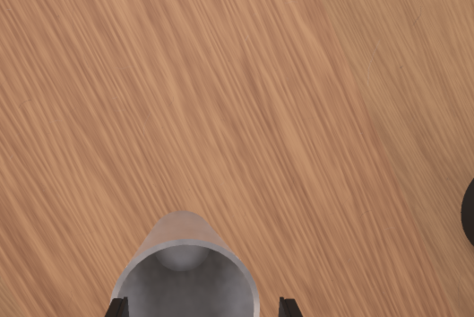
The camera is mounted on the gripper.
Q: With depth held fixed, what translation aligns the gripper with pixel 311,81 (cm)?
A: Right 8.6 centimetres, then up 10.0 centimetres
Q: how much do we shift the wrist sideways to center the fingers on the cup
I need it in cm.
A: Left 1.1 centimetres
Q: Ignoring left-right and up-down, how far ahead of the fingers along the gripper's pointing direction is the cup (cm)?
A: 6.5 centimetres
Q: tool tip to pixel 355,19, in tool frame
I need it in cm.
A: Right 12.0 centimetres, then up 14.6 centimetres, then forward 15.7 centimetres
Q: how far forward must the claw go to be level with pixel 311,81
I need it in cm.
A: 14.5 centimetres
